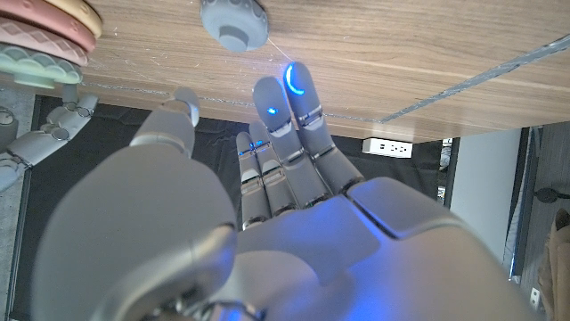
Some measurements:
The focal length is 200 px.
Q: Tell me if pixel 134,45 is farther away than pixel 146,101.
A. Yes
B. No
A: B. No
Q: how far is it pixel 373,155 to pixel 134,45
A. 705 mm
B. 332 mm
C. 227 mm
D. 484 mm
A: A. 705 mm
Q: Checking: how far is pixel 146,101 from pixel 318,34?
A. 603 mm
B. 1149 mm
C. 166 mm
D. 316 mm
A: A. 603 mm
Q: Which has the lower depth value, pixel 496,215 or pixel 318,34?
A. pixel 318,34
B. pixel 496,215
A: A. pixel 318,34
